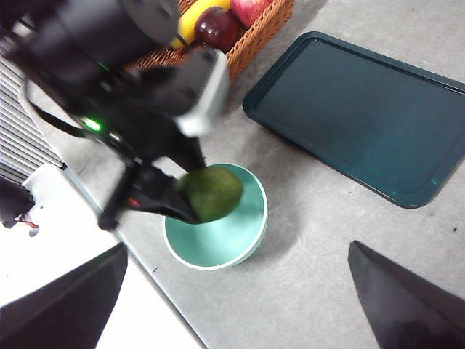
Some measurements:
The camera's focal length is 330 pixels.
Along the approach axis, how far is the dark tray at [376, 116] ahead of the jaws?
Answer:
About 11.2 in.
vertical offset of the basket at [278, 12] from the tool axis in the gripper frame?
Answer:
Up by 4.5 in.
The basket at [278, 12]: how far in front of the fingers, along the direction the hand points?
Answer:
About 16.1 in.
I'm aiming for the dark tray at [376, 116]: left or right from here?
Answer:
Right.
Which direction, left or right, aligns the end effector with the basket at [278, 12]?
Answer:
Right.
